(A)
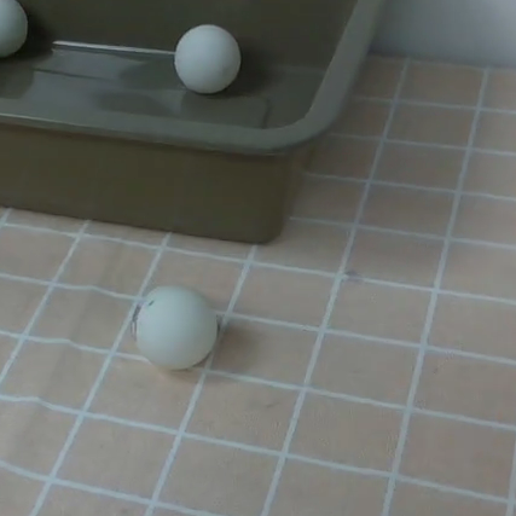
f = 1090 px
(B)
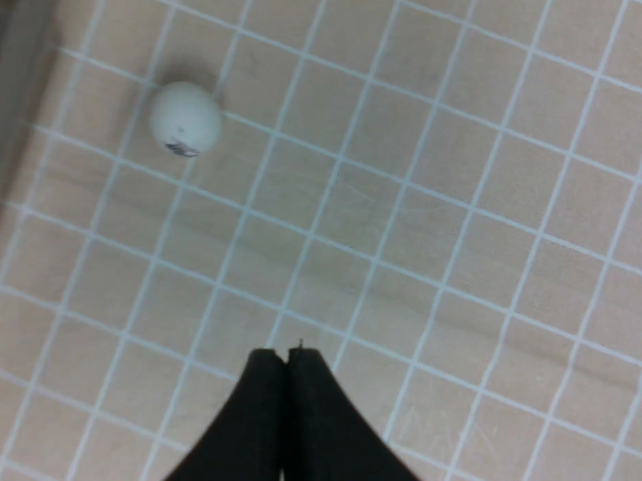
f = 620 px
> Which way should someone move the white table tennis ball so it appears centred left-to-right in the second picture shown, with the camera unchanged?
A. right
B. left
A. right
